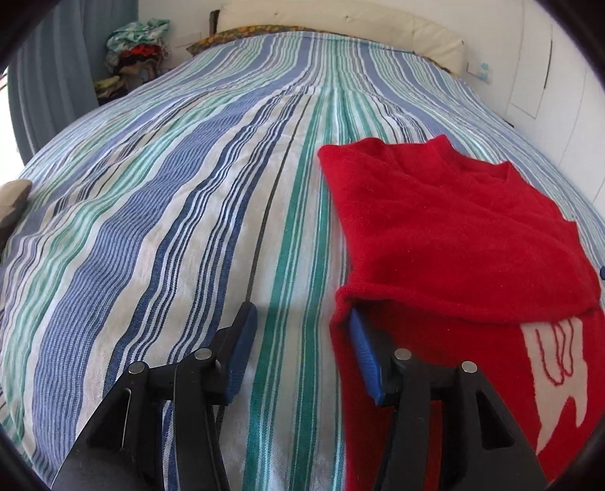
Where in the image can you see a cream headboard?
(340,22)

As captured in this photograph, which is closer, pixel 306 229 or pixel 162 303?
pixel 162 303

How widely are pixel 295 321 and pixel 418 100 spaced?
2.492ft

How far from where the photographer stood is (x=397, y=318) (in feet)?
0.338

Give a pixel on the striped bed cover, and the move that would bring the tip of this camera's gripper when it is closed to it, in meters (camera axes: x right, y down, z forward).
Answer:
(170, 226), offset (-0.086, -0.050, 0.008)

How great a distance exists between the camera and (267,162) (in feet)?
0.626

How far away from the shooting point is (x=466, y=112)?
0.584 metres

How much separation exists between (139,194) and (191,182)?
5.0cm

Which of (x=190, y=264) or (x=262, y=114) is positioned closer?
(x=190, y=264)

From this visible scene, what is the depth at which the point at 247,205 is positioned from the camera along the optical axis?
0.153 meters

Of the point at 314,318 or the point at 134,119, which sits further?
the point at 134,119

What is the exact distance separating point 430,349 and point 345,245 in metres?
0.075

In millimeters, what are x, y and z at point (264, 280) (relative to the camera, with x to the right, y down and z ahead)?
(-18, 16, 117)

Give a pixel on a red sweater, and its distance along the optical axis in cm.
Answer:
(453, 234), 13.2 cm

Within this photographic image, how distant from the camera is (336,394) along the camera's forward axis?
8.2cm

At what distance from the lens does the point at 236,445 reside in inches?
2.56

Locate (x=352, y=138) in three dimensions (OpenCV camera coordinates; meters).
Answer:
(0.058, -0.121, 0.232)

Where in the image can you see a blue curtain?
(49, 76)

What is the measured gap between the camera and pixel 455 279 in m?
0.112

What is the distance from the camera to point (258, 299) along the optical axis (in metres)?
0.110

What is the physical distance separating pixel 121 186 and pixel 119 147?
13.7 cm
